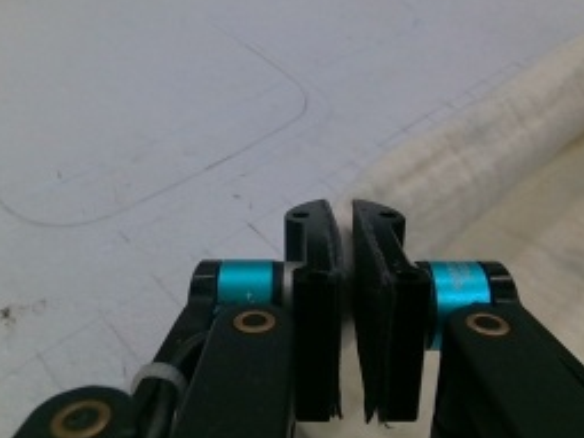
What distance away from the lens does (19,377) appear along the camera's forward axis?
13.4 cm

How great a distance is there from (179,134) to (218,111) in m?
0.024

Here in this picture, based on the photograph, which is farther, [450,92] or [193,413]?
[450,92]

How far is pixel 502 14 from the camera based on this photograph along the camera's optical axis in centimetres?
35.4

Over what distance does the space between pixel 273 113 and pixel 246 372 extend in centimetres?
18.4

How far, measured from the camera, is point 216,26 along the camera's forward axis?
27.7 cm

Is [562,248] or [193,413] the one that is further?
[562,248]

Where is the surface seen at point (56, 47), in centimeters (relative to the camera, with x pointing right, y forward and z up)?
(-11.4, 23.9, 8.3)

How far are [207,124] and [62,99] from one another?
6.3 cm

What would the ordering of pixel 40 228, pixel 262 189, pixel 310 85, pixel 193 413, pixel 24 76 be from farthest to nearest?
pixel 310 85, pixel 24 76, pixel 262 189, pixel 40 228, pixel 193 413

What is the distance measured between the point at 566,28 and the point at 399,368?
366 millimetres

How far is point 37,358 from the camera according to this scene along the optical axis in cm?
13.7

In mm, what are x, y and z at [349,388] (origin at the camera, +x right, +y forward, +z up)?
(15, 130, -44)

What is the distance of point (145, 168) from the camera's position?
0.636 ft

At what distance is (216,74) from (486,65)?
16.4 cm

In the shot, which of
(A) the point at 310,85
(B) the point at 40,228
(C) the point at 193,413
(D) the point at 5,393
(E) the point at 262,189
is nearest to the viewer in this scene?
(C) the point at 193,413

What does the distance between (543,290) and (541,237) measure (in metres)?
0.028

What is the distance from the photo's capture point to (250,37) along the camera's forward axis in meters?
0.274

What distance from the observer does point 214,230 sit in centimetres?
17.9

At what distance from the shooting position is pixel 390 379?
80 mm

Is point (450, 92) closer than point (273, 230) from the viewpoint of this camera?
No

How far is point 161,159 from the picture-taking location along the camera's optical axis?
0.199 meters

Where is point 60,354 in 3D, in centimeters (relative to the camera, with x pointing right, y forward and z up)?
(-6.5, 13.9, -3.8)
